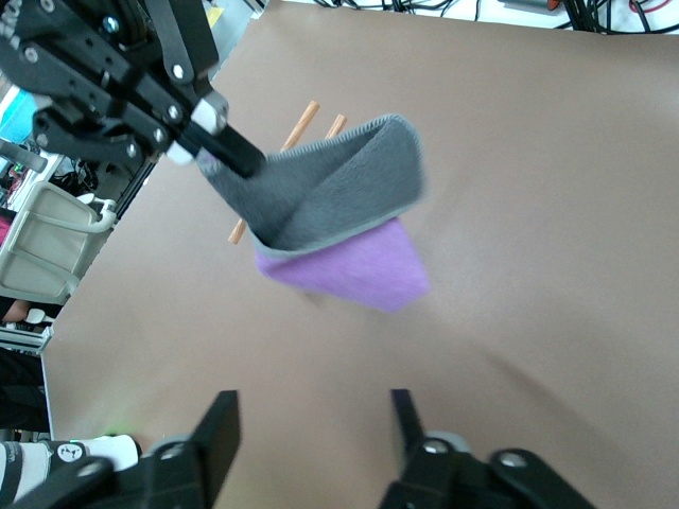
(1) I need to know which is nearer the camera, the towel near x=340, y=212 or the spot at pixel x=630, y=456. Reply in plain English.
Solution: Of the towel near x=340, y=212 and the spot at pixel x=630, y=456, nearest the camera position is the towel near x=340, y=212.
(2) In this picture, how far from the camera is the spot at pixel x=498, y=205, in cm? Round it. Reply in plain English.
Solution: The spot at pixel x=498, y=205 lies at roughly 51 cm from the camera.
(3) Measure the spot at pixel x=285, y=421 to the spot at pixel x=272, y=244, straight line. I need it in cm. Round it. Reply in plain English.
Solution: The Euclidean distance from the spot at pixel x=285, y=421 to the spot at pixel x=272, y=244 measures 39 cm.
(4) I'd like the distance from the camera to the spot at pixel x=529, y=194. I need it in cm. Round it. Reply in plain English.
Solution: Measured from the camera, the spot at pixel x=529, y=194 is 49 cm away.
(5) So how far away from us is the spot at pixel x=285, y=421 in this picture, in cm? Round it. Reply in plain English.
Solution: The z-distance from the camera to the spot at pixel x=285, y=421 is 58 cm.
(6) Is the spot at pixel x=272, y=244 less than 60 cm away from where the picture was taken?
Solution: yes
